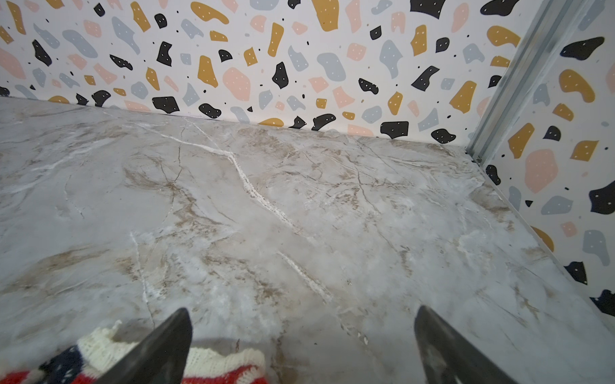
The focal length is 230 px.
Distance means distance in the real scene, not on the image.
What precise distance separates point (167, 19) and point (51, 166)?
0.296 m

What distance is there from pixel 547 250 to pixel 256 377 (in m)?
0.329

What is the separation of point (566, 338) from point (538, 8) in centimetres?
42.5

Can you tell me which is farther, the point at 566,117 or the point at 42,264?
the point at 566,117

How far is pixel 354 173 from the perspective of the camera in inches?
13.82

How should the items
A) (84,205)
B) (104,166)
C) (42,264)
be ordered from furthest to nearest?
(104,166)
(84,205)
(42,264)

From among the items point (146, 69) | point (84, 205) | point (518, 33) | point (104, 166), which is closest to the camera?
point (84, 205)

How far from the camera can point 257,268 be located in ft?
0.725

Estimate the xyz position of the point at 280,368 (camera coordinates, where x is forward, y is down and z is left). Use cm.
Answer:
(16.4, 11.8, 2.0)

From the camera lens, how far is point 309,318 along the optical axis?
19.0 centimetres

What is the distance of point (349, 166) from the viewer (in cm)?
36.3

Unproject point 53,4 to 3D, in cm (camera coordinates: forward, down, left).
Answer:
(40.6, -32.3, 46.7)

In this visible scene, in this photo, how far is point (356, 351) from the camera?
0.575 ft

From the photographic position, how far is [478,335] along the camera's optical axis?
19.0 cm

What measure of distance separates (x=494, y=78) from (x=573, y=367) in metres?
0.407

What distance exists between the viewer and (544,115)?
35.7cm

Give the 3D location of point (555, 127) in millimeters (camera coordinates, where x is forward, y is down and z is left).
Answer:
(340, -89, -364)

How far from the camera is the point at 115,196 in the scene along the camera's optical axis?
0.915 ft

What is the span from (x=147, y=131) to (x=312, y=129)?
0.314 metres

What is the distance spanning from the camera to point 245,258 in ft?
0.746

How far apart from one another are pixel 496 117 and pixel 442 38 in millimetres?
167

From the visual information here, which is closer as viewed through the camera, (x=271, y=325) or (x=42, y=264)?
(x=271, y=325)

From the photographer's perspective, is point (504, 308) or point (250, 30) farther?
point (250, 30)
